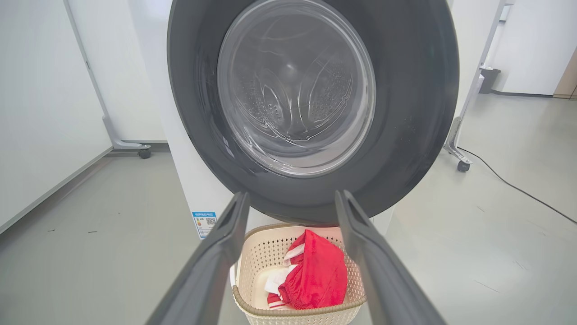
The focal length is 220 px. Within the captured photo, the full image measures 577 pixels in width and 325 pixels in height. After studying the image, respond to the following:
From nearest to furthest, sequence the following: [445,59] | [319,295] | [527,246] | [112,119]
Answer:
[445,59], [319,295], [527,246], [112,119]

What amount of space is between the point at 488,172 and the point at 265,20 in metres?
1.265

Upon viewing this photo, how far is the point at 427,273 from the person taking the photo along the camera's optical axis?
0.620 m

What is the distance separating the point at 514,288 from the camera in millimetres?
575

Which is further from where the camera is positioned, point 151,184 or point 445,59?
point 151,184

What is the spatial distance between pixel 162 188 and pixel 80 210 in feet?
0.883

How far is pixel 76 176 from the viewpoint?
0.926 metres

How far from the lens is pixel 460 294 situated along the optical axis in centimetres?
57.3

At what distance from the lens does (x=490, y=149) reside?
1.300 meters

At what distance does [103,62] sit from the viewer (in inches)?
35.77

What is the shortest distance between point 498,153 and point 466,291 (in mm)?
1096

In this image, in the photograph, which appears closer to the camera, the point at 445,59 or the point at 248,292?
the point at 445,59

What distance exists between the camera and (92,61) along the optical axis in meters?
0.895

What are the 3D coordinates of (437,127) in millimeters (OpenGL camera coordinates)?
(196, 61, -287)

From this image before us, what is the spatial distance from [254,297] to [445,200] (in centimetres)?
83.3

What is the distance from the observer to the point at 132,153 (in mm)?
1103

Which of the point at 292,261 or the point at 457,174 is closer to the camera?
the point at 292,261

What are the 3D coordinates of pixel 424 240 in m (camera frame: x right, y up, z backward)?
(0.448, -0.222, -0.722)

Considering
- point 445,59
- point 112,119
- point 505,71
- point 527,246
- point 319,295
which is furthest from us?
point 505,71

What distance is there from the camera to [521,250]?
2.221 ft

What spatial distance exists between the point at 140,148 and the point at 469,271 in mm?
1400

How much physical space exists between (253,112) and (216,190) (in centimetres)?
22.8

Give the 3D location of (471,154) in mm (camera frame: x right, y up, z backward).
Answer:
(1041, 109, -1238)
